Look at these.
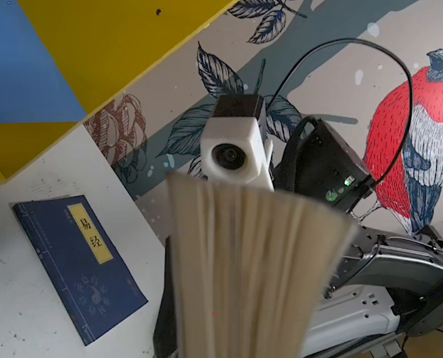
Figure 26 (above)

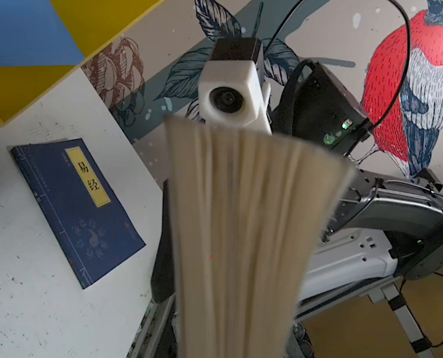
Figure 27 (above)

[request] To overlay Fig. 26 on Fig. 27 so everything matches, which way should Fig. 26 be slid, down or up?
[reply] Up.
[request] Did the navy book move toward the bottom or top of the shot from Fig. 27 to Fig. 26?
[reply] Bottom.
